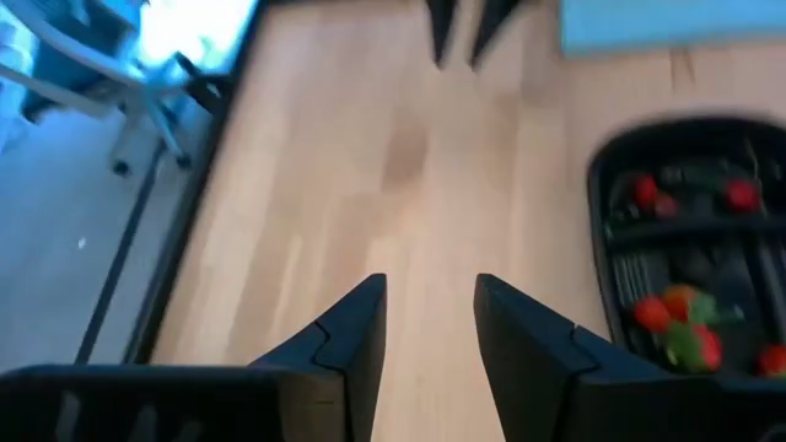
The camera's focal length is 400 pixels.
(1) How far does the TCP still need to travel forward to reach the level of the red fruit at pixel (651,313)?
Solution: 0.180 m
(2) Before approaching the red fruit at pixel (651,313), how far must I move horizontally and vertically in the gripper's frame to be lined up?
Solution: right 0.196 m, down 0.121 m
